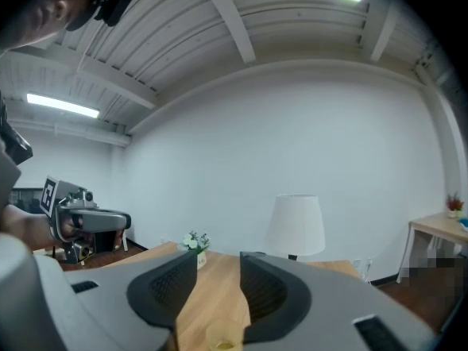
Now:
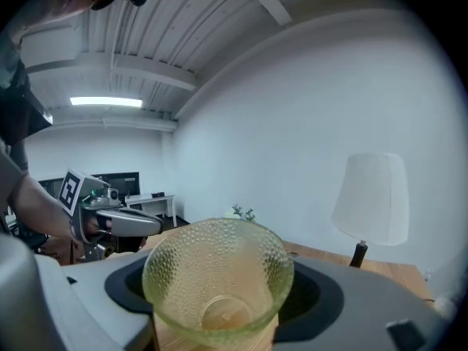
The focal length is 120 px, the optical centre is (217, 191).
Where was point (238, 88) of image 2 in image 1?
[195, 115]
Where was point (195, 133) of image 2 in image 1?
[149, 152]
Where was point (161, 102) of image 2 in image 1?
[117, 114]
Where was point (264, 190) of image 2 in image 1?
[215, 211]
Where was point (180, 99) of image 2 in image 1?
[137, 115]
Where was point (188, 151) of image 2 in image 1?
[140, 169]
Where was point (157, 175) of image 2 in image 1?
[105, 193]
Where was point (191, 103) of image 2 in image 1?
[148, 121]
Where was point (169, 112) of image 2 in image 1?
[123, 125]
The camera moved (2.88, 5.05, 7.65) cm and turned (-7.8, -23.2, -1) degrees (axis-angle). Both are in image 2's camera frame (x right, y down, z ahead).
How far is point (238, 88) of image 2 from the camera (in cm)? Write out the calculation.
Same point in image 1: (195, 115)
Lens distortion: too large to triangulate
Depth ≈ 103.0 cm
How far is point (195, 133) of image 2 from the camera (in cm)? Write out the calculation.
Same point in image 1: (149, 152)
Lens distortion: too large to triangulate
Depth ≈ 173.9 cm
